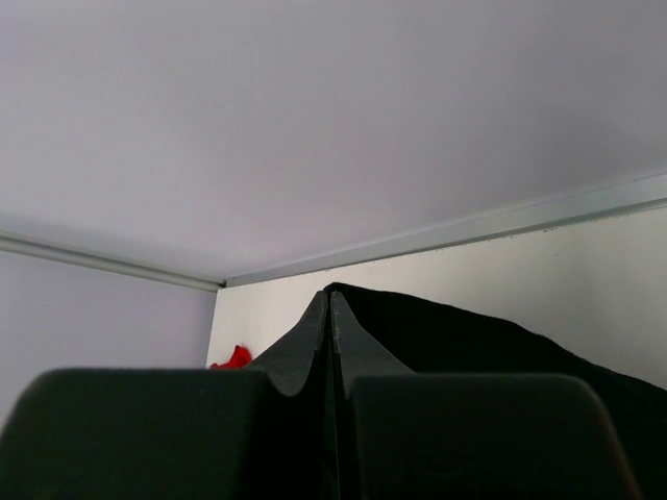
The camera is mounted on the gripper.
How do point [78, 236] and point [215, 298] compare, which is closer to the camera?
Point [78, 236]
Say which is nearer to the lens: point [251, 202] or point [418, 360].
Point [418, 360]
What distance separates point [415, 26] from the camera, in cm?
21.6 centimetres
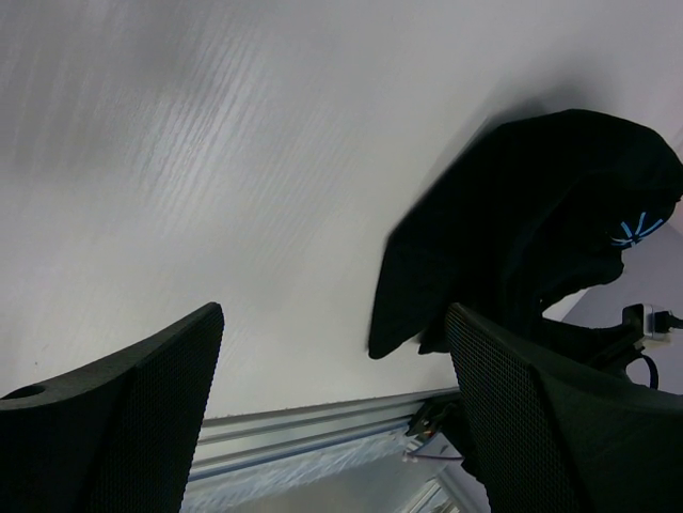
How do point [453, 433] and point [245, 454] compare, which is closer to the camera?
Point [245, 454]
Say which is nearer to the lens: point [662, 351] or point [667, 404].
Point [667, 404]
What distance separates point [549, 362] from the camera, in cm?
9.1 centimetres
